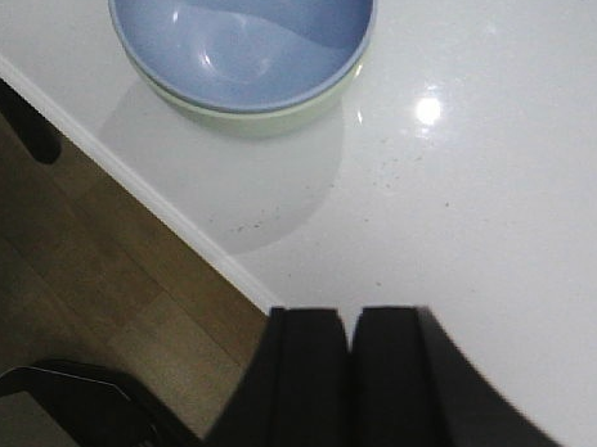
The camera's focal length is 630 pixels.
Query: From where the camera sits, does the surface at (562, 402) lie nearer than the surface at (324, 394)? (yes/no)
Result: No.
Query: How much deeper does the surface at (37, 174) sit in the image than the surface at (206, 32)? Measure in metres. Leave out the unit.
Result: 0.807
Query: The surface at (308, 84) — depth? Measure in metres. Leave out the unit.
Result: 0.359
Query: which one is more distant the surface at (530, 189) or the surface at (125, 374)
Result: surface at (125, 374)
